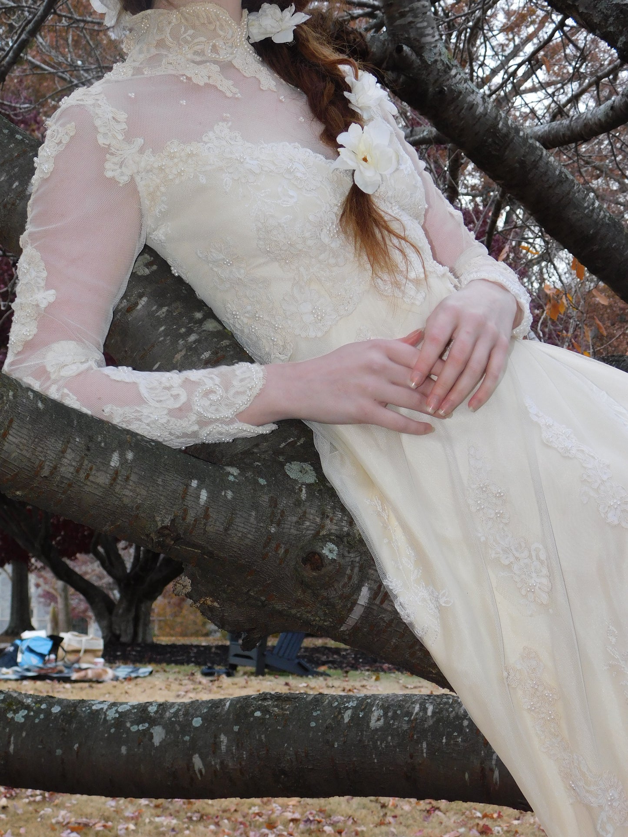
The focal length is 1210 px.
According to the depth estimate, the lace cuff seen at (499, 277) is one hundred twenty-nine centimetres from the camera.
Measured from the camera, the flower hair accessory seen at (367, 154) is one hundred twenty-eight centimetres away.
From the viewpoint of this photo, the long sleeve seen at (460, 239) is one hundred forty-one centimetres away.
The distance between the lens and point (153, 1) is one hundred thirty-eight centimetres.
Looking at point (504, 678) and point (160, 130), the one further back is point (160, 130).
